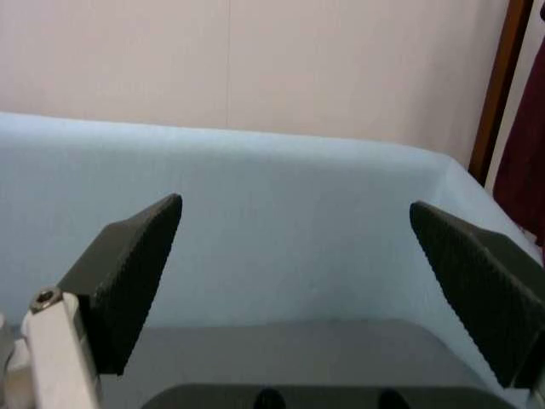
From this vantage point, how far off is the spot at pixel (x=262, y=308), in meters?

0.400 m.

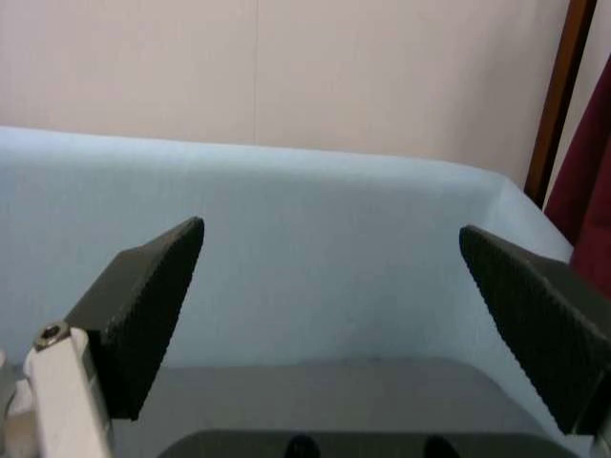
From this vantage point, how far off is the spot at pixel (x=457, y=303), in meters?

0.416 m.

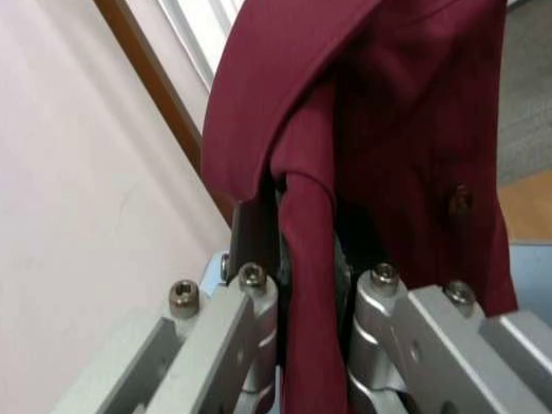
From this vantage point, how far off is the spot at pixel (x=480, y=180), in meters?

0.150 m.

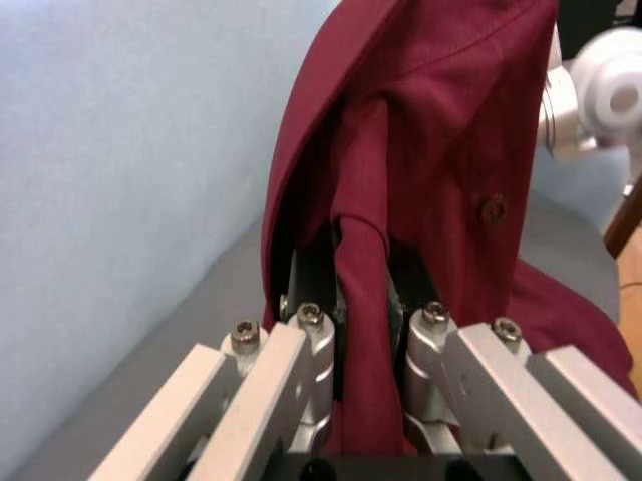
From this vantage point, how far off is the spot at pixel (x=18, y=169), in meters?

0.337 m.

